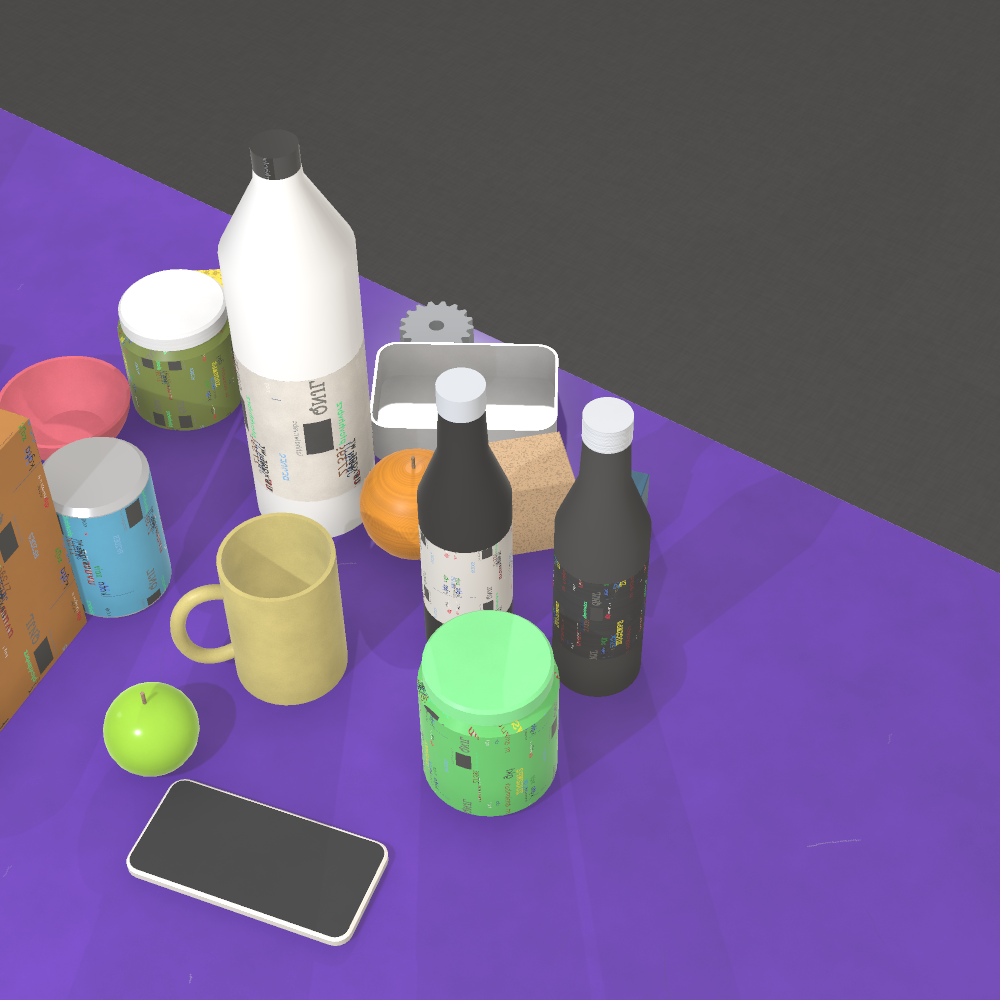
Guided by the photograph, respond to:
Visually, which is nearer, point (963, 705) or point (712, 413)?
point (963, 705)

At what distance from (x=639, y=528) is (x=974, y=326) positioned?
1.412 m

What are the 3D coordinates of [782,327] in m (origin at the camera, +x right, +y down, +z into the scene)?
(0.376, -0.230, 2.355)

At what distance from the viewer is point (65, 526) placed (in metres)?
1.154

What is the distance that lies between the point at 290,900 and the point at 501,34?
2045 millimetres

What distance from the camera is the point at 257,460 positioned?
123.5 cm

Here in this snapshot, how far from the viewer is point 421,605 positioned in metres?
1.228

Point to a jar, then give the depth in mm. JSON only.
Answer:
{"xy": [489, 712], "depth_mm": 1031}

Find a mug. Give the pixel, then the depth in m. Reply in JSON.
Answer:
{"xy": [275, 631], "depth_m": 1.114}

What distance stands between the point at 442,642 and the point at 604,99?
1807mm

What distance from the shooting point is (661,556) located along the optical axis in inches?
49.48

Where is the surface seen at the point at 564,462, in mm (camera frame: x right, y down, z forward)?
(45, -26, 1228)

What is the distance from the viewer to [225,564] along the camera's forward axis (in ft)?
3.714

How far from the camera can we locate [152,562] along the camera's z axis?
120.4 centimetres

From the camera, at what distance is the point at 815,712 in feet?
3.814

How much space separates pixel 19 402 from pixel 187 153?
1.373 metres

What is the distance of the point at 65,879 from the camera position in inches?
42.60

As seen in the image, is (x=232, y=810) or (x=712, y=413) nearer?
(x=232, y=810)

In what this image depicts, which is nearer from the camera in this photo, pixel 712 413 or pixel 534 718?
pixel 534 718
